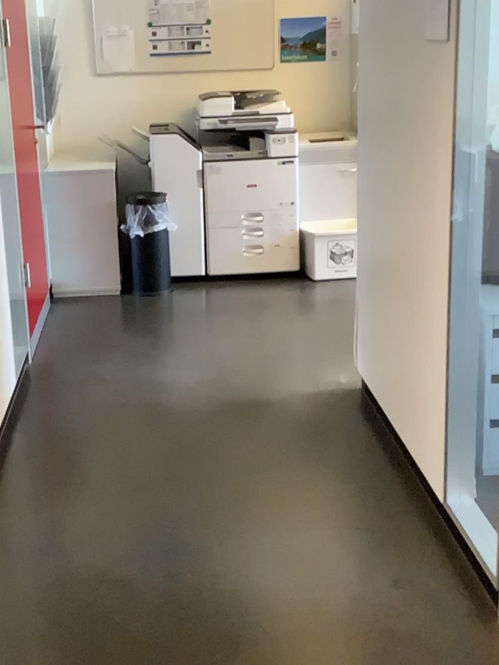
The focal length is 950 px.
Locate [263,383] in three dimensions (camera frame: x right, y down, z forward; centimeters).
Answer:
(6, 23, 429)

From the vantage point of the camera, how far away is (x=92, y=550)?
298 centimetres

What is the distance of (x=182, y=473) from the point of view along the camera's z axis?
347 cm

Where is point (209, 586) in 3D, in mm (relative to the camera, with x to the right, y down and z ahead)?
(-117, 723, 2798)

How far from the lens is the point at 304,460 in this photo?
3.56m

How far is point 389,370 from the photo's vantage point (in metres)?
3.60

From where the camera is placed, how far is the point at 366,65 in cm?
324

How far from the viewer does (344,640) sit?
256cm

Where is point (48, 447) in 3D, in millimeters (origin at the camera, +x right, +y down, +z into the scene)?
(-775, 439, 3666)

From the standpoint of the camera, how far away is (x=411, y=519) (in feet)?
10.3

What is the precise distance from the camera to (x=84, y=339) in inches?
193

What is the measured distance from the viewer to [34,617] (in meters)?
2.65
